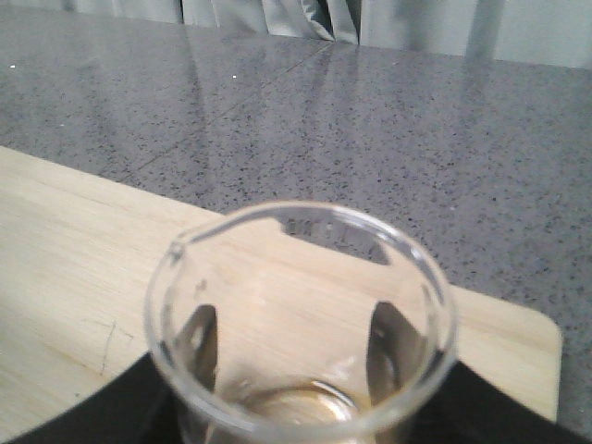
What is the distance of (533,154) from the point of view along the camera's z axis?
274mm

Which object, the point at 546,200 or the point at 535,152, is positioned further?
the point at 535,152

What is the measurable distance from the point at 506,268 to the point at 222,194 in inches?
5.65

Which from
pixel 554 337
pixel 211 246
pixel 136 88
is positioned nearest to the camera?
pixel 211 246

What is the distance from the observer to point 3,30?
0.560 meters

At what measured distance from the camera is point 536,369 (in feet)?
0.430

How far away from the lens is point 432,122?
315 millimetres

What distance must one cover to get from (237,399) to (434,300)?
7.2 centimetres

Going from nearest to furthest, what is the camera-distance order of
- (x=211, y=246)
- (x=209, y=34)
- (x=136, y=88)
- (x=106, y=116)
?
(x=211, y=246) → (x=106, y=116) → (x=136, y=88) → (x=209, y=34)

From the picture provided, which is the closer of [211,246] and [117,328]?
[211,246]

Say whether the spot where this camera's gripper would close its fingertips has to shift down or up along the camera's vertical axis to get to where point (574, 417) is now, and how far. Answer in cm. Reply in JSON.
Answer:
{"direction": "down", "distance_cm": 3.0}

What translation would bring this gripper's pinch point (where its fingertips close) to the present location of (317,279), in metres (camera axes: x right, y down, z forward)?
(0.004, -0.014, 0.004)

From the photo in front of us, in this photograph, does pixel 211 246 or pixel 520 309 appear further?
pixel 520 309

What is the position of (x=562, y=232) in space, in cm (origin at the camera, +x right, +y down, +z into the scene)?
(12.2, 1.0, 21.1)

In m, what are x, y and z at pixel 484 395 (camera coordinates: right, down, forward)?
(0.030, 0.030, 0.073)

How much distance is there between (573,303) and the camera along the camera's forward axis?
176 mm

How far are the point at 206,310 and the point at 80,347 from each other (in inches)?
2.26

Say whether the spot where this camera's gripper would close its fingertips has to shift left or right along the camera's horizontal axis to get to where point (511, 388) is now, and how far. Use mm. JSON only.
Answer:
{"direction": "right", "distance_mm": 58}

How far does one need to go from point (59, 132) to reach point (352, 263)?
27.0 centimetres

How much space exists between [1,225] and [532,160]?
0.276 m

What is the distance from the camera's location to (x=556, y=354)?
13.6 centimetres

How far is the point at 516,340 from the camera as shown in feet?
0.457

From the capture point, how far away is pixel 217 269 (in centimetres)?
9.5

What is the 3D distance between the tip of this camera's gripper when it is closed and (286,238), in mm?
26

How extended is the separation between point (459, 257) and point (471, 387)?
13.0cm

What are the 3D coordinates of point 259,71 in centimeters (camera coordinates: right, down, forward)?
(-3.6, -12.7, 41.2)

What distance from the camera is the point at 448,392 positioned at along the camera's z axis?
0.243 feet
